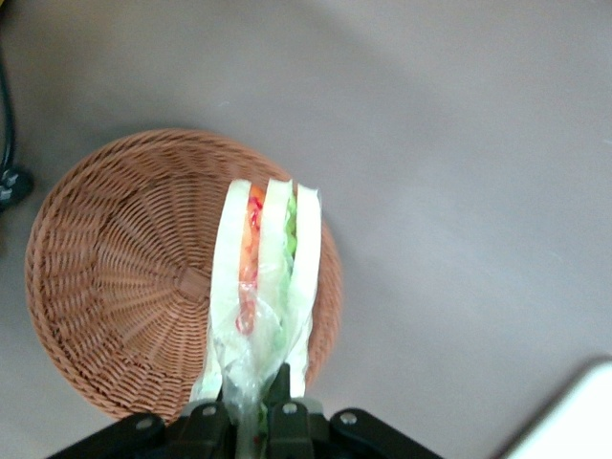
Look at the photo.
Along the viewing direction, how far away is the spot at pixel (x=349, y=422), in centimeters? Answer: The estimated depth of the spot at pixel (x=349, y=422) from the camera is 10.6 cm.
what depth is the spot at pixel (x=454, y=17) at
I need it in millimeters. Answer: Relative to the camera, the spot at pixel (x=454, y=17) sits at a depth of 350 mm.
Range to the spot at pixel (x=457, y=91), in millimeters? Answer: In this image, the depth of the spot at pixel (x=457, y=91) is roughly 359 mm.
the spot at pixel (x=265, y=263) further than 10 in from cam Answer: no
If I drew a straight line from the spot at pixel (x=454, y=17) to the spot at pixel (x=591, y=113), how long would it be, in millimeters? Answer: The distance separating the spot at pixel (x=454, y=17) and the spot at pixel (x=591, y=113) is roughly 162 mm.
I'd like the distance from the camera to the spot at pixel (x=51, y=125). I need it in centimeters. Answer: The spot at pixel (x=51, y=125) lies at roughly 37.4 cm from the camera.
